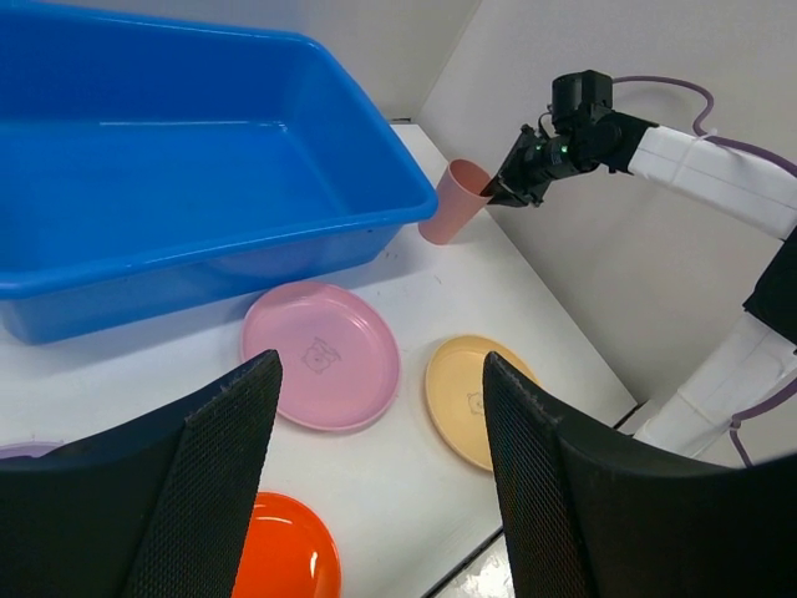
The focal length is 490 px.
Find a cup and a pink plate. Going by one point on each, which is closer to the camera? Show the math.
Cup: pixel (466, 180), depth ≈ 79.6 cm
Pink plate: pixel (336, 348), depth ≈ 61.2 cm
Comparison: 61.2 < 79.6
Closer: pink plate
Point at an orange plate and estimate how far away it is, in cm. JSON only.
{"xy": [289, 560], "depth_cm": 44.8}
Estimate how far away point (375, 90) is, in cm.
94.4
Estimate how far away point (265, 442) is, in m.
0.132
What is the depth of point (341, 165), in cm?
75.4
